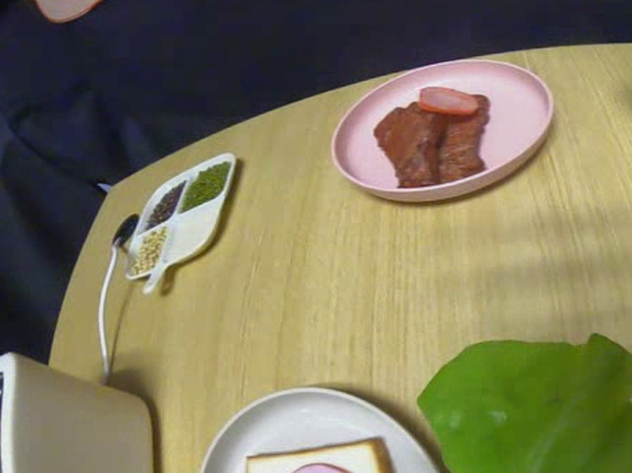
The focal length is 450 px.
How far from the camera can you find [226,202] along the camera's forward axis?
535 millimetres

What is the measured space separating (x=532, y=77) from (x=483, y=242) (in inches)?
8.49

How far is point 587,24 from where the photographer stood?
18.83 inches

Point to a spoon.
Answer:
(105, 319)

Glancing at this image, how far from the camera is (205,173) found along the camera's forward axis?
1.891ft

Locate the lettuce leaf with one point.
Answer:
(545, 431)

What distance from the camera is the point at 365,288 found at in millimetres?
350

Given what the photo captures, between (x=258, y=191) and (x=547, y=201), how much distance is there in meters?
0.312

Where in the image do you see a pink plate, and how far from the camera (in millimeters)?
[507,109], 404 millimeters

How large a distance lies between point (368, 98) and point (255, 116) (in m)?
0.387

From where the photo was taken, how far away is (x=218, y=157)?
58.7cm

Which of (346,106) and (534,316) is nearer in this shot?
(534,316)

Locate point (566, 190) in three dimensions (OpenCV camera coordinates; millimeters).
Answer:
(190, -49, 316)

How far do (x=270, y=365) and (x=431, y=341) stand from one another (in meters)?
0.137

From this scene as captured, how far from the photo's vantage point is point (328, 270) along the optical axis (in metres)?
0.382

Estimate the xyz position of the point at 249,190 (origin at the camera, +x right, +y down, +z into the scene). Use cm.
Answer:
(-8.0, -6.2, 52.6)

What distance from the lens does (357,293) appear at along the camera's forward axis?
1.150 feet

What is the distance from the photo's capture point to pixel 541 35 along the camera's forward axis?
520 mm

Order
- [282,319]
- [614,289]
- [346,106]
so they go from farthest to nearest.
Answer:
[346,106] → [282,319] → [614,289]

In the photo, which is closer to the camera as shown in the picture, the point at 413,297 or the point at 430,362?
the point at 430,362
